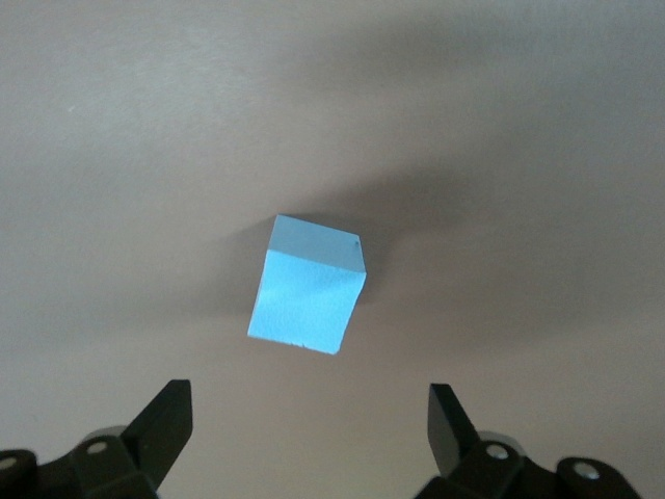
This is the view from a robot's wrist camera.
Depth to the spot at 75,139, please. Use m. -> roughly 0.250m
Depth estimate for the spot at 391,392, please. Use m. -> roughly 0.341m
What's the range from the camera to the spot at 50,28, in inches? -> roughly 8.9in
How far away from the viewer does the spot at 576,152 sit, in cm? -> roughly 26.6cm
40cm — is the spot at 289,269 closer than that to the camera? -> yes
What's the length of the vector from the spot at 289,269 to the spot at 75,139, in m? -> roughly 0.160m
